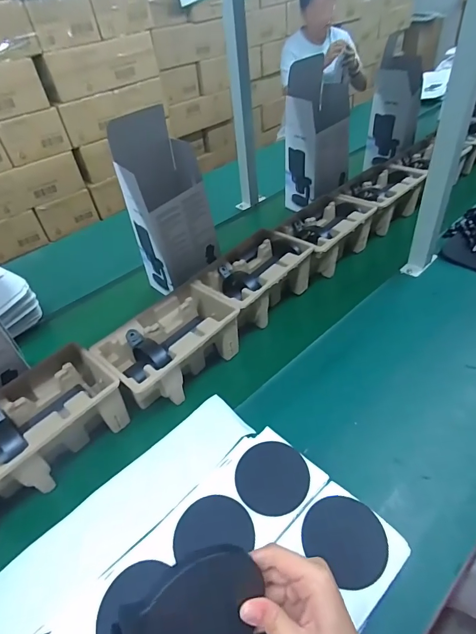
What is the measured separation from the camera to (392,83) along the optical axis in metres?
1.071

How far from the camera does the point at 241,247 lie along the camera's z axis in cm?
78.0

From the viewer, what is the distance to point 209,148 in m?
2.469

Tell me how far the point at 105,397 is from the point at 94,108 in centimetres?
159.0

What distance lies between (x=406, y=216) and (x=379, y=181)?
0.388 feet

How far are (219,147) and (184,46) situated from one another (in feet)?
1.907

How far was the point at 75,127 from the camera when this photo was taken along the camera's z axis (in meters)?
1.649

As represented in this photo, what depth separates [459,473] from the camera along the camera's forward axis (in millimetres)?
487

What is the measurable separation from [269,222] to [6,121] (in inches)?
46.15

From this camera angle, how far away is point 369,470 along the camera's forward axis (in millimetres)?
549

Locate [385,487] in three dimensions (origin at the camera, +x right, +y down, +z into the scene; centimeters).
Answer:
(20.4, 23.6, 51.5)

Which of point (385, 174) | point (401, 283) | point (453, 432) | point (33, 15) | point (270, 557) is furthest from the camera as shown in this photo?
point (33, 15)

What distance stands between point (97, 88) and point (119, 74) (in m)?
0.120

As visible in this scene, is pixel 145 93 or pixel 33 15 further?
pixel 145 93

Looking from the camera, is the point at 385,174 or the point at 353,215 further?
the point at 385,174

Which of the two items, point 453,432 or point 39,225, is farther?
point 39,225

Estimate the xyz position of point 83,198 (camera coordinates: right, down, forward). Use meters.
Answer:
(-0.739, -0.565, 1.774)

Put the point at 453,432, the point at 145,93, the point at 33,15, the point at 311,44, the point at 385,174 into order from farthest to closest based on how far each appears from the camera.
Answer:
the point at 311,44
the point at 145,93
the point at 33,15
the point at 385,174
the point at 453,432

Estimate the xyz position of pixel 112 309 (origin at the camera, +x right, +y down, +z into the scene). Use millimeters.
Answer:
(-308, -19, 910)

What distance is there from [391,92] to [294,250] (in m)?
0.690

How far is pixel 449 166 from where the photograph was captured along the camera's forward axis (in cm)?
67.4

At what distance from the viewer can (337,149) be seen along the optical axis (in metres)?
1.022

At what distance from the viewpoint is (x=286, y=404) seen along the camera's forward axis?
66.9cm
